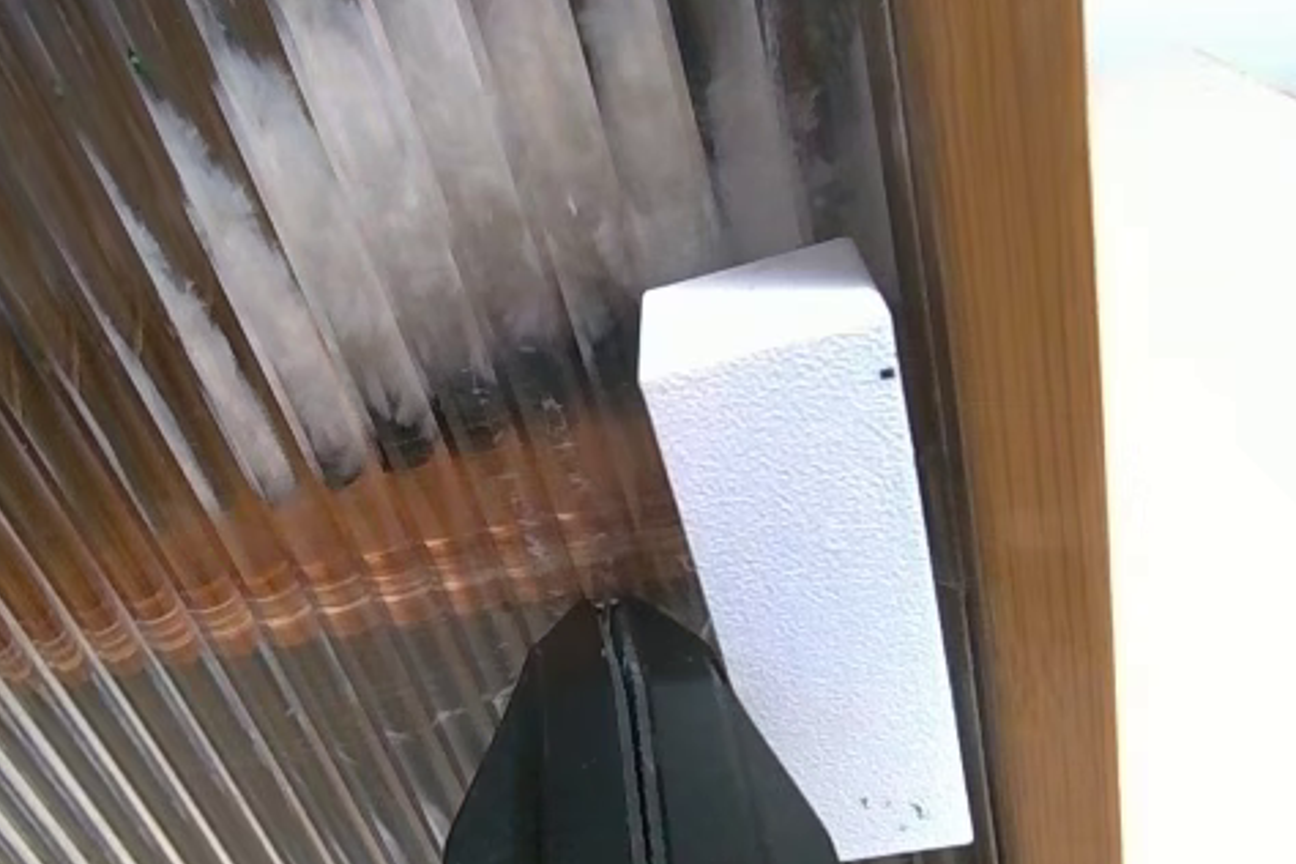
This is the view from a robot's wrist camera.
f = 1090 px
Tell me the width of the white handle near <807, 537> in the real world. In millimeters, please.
18

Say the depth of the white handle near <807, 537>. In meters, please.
0.086

